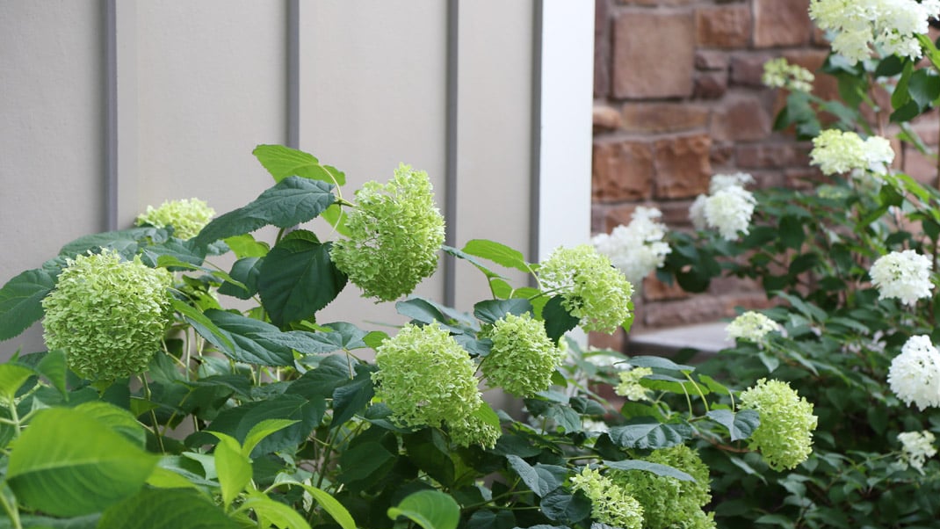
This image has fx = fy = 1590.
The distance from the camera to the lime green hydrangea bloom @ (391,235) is 1.768 m.
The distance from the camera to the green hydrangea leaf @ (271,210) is 1.772 m.
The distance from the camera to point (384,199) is 1.772 m.
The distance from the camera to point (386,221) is 1.764 m.
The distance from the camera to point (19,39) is 2.045 m.
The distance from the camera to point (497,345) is 1.744 m.
